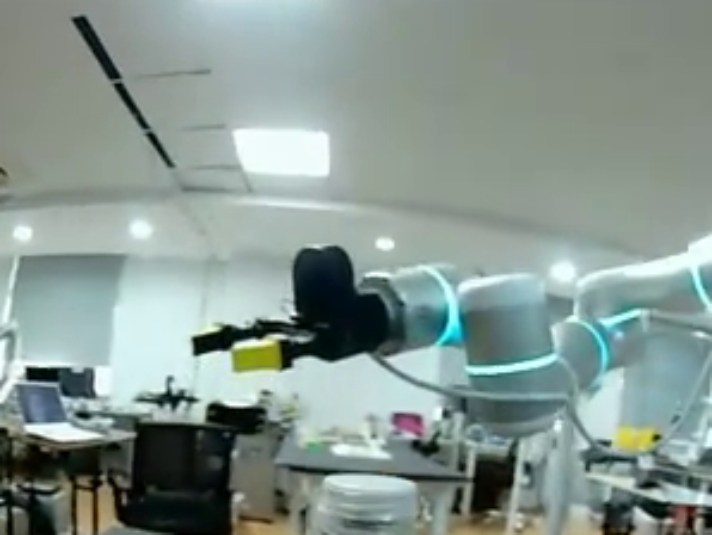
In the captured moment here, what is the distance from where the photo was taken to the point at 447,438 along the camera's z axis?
427.9 centimetres

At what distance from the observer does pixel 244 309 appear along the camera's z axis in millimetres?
4679

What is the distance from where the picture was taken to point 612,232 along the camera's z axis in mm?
3654

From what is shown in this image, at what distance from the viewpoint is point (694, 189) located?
8.884 ft

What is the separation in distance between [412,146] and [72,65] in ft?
6.139

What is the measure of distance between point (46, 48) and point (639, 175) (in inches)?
126.55

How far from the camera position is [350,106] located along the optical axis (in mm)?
2525

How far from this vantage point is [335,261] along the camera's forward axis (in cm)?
46.8

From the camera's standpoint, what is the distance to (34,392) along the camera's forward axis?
1.956m

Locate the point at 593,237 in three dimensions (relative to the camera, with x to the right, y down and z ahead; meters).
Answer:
(1.905, -0.329, 3.818)

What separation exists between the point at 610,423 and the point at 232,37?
4.525 m

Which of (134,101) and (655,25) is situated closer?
(655,25)

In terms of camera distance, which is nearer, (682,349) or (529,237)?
(529,237)

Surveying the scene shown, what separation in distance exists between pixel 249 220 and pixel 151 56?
1.989m

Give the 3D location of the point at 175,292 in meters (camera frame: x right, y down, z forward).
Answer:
(-1.736, 0.184, 4.706)

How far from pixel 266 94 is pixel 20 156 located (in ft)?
5.946

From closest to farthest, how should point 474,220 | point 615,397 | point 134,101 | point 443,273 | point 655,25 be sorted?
1. point 443,273
2. point 655,25
3. point 134,101
4. point 474,220
5. point 615,397

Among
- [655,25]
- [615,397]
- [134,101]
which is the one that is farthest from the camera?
[615,397]

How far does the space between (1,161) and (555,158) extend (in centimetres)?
353.7

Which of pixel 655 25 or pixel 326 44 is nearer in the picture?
pixel 655 25

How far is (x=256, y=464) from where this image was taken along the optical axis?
3452 millimetres

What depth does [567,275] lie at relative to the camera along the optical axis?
4.418m

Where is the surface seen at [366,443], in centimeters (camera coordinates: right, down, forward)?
(5.5, 88.5, 245.1)
